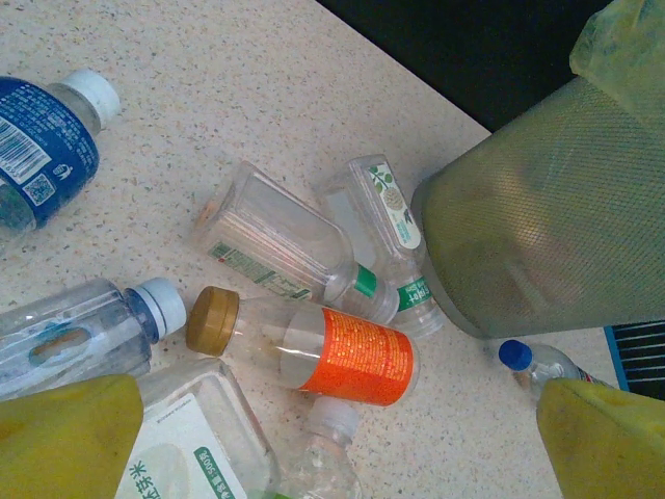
If the white-and-green label at pixel (400, 215) were picked up and set down at the blue-labelled bottle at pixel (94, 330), it would have traveled across the image to the left.
direction to move the white-and-green label at pixel (400, 215) to reach the gold-brown cap at pixel (213, 314), left or right: left
The red-orange label at pixel (366, 364) lies, in relation to the gold-brown cap at pixel (213, 314), on the right side of it in the image.
The way the gold-brown cap at pixel (213, 314) must go, vertically in the frame, to land at the white-and-green label at pixel (400, 215) is up.
Compared with the blue-labelled bottle, the white-and-green label at pixel (400, 215) is, in distance from the camera, farther.
toward the gold-brown cap at pixel (213, 314), the camera-relative depth direction for the white-and-green label at pixel (400, 215): closer
